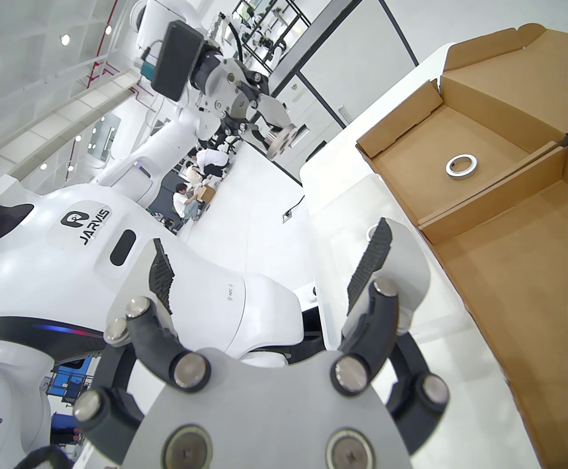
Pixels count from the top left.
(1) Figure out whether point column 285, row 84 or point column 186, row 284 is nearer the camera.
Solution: The nearer one is point column 186, row 284.
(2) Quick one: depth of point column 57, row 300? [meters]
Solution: 0.266 m, roughly.
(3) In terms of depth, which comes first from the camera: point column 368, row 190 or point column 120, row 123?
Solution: Point column 368, row 190, I think.
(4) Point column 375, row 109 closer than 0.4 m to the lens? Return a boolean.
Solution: False
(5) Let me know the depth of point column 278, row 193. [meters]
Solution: 2.590 m.
